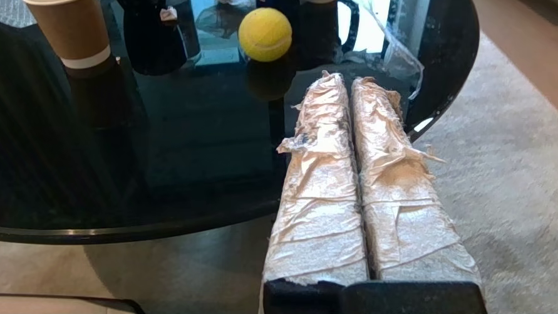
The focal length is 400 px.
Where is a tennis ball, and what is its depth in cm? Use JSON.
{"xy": [265, 27], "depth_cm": 48.1}
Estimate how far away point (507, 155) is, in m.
0.997
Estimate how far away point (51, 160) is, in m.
0.388
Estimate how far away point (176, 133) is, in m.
0.420
